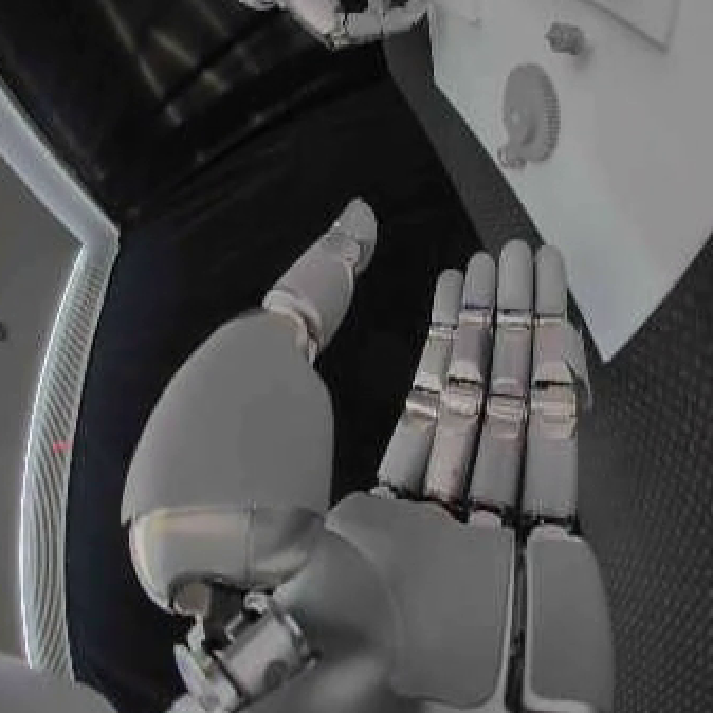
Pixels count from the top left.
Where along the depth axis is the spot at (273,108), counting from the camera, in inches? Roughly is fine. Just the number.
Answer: 46
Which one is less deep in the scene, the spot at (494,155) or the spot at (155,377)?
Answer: spot at (494,155)
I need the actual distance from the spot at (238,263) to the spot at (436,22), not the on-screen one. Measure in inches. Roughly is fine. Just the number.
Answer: 37
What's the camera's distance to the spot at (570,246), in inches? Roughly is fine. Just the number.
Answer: 7
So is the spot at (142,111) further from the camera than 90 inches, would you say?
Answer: no
